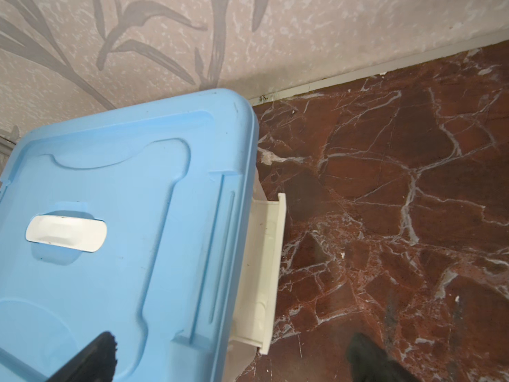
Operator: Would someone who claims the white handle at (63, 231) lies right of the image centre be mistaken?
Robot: yes
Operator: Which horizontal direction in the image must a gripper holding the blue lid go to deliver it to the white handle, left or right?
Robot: left
